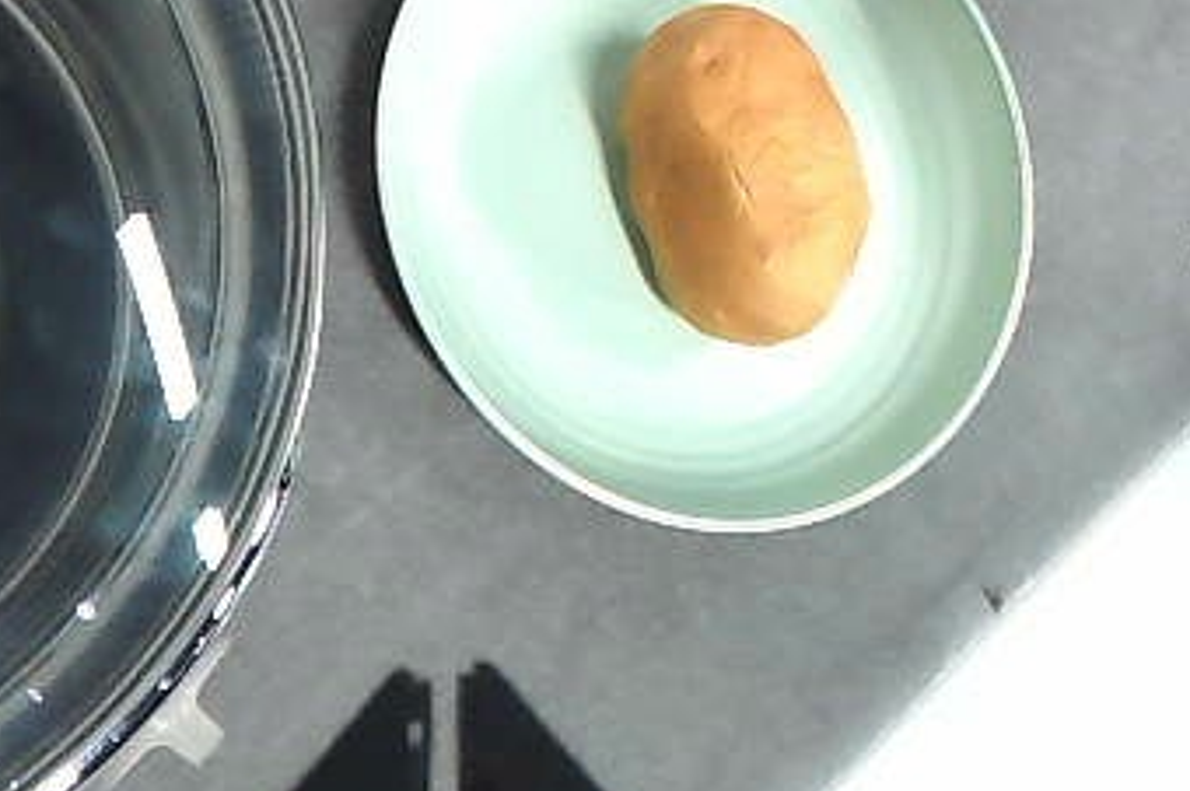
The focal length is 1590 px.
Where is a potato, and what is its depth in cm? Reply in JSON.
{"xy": [750, 194], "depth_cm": 42.1}
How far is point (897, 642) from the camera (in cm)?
47.1
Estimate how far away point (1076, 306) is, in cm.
50.8
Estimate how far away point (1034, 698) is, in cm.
48.1
